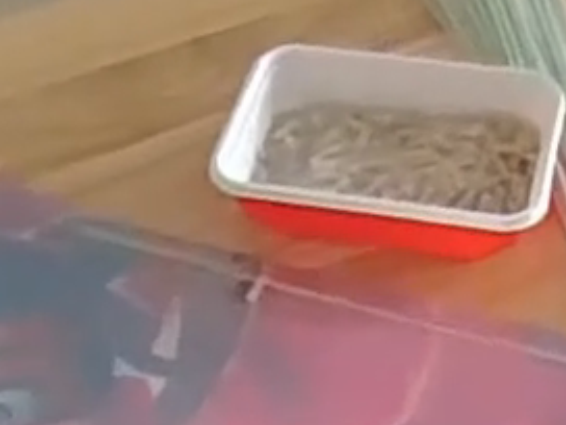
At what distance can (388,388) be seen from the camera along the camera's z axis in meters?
0.641

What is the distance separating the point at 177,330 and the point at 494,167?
182 millimetres

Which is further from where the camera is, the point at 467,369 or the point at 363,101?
the point at 363,101

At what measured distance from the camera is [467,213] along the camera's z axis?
67.9 cm

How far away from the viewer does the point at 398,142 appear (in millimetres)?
744

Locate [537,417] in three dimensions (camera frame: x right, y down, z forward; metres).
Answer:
(0.112, 0.090, 0.620)

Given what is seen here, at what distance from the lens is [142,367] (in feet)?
2.187

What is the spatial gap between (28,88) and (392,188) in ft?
0.782

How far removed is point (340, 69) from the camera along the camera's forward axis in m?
0.762

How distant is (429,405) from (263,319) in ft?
0.314

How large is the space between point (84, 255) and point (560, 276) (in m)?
0.239

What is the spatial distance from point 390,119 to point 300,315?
5.39 inches

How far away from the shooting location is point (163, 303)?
695 mm

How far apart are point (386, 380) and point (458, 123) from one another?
0.166 metres

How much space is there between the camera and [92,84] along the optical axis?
83.3cm

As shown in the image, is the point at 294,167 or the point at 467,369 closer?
the point at 467,369

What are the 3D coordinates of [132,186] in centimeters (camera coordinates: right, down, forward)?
(-8.0, -1.4, 75.9)

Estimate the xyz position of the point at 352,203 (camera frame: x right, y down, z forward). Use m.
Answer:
(0.035, -0.005, 0.712)

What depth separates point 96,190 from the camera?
0.756 m

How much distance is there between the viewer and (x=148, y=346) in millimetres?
675
